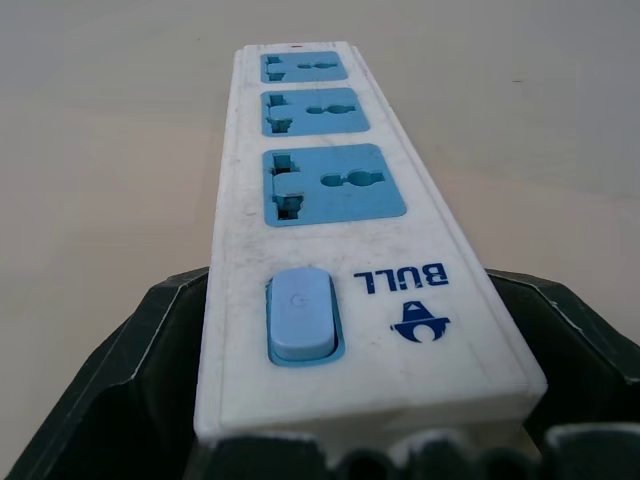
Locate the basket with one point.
basket not visible
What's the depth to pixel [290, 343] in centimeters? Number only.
6.2
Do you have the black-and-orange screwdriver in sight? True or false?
false
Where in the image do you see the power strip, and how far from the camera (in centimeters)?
[320, 180], 9.4 centimetres
